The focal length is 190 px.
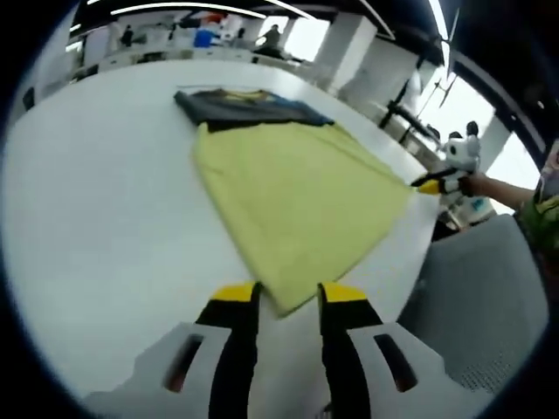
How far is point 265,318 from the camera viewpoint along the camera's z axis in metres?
0.114

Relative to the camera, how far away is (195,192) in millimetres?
161

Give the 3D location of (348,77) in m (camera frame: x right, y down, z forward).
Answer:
(1.488, -3.072, 3.507)

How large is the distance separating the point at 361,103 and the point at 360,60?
116.8cm

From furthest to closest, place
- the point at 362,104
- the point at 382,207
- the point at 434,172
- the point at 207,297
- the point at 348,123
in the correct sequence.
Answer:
the point at 362,104 > the point at 348,123 > the point at 434,172 > the point at 382,207 > the point at 207,297

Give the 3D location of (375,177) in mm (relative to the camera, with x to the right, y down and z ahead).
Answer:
(164, -51, 315)

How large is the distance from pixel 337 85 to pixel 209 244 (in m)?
4.588

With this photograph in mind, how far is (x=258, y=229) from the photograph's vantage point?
0.525 feet

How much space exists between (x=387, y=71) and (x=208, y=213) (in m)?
5.296

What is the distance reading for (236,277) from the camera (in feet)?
0.412

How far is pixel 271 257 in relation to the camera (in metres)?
0.146

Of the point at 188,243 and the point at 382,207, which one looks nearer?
the point at 188,243

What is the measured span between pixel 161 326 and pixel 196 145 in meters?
0.201

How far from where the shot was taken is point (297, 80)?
81.0 cm

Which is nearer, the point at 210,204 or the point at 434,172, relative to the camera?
the point at 210,204

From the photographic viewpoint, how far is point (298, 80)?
0.825 meters

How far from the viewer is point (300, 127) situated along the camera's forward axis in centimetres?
33.8

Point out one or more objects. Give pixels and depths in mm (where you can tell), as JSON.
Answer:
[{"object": "yellow T-shirt", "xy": [297, 201], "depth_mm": 200}, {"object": "white desk", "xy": [96, 201]}]
